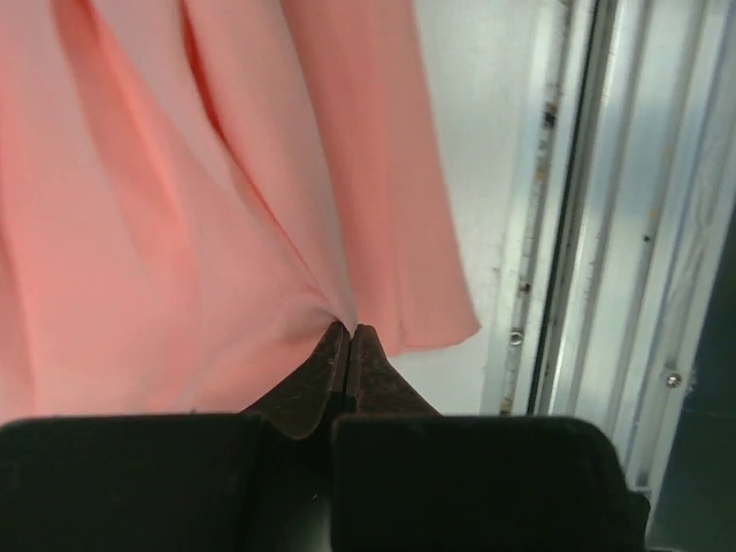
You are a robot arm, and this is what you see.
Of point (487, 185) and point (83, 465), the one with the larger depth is point (487, 185).
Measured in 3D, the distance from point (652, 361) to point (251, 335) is 250 millimeters.
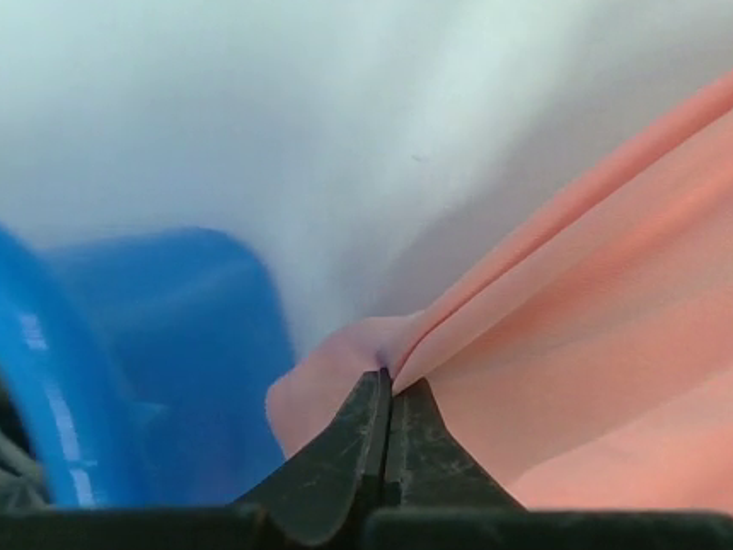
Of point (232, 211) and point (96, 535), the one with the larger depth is point (232, 211).
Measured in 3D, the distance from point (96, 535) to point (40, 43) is 250 millimeters.
